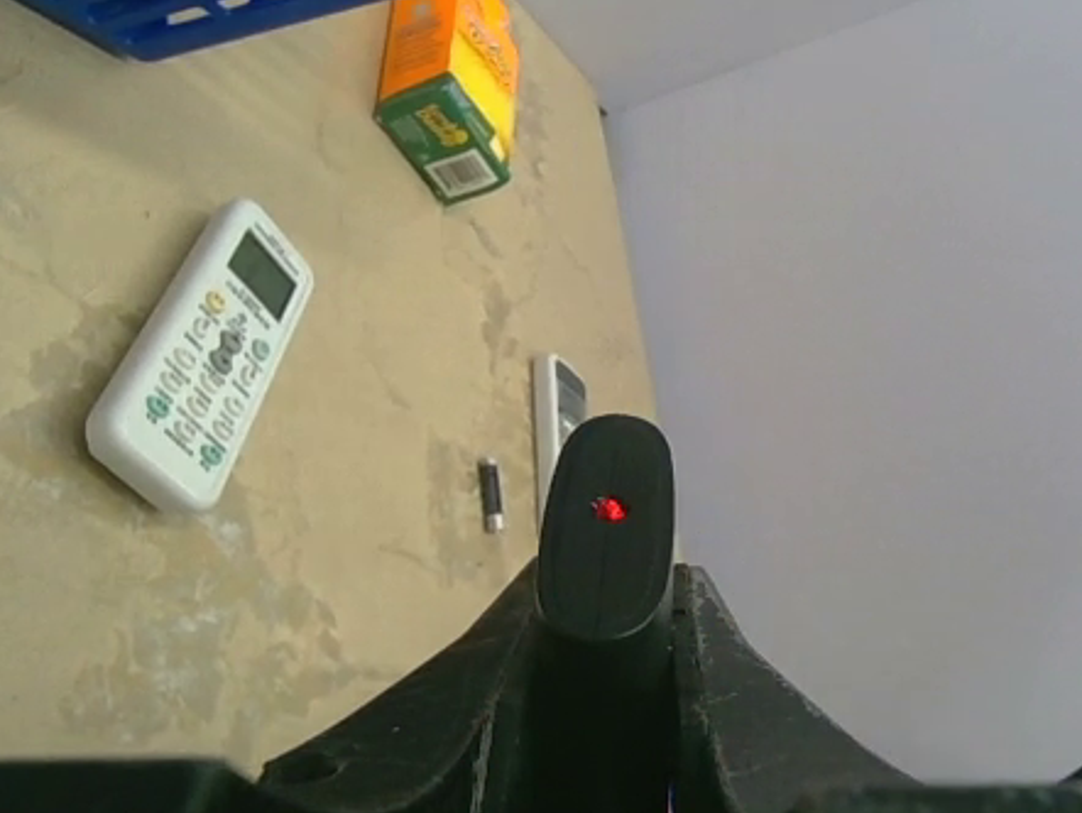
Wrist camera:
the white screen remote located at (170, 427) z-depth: 310 millimeters
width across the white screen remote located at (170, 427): 48 millimeters
